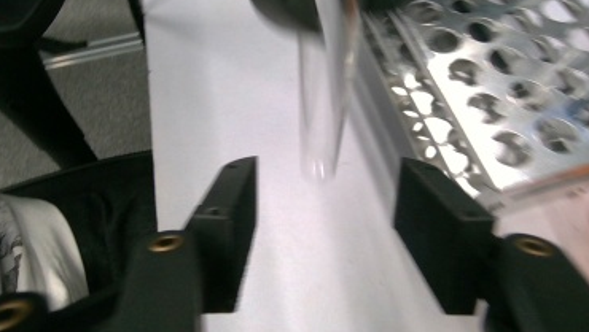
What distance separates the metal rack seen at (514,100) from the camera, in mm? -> Around 169mm.
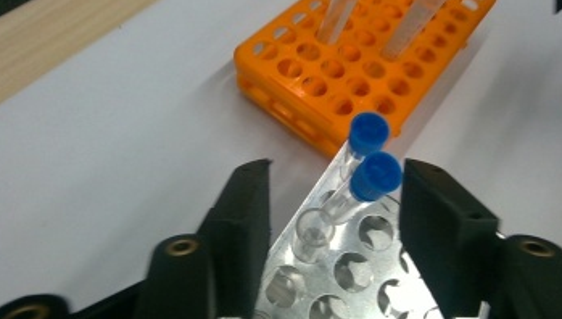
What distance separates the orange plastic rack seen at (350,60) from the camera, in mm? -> Around 267mm.
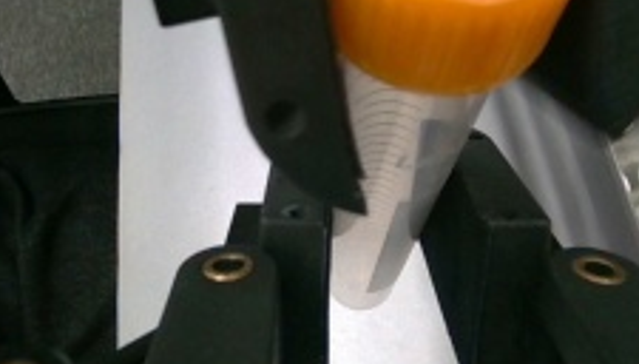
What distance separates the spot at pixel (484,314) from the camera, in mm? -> Around 77mm.
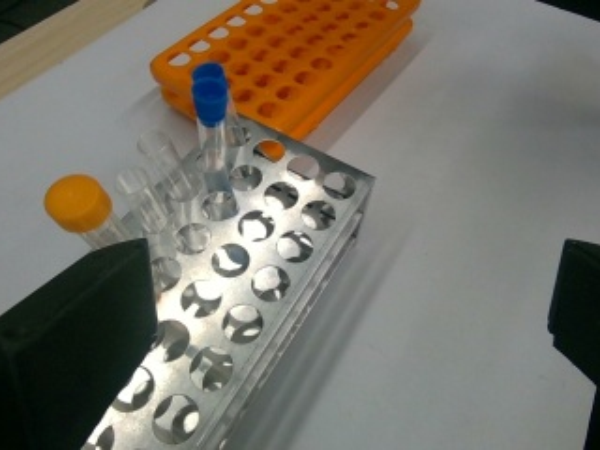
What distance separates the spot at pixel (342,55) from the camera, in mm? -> Around 339mm.
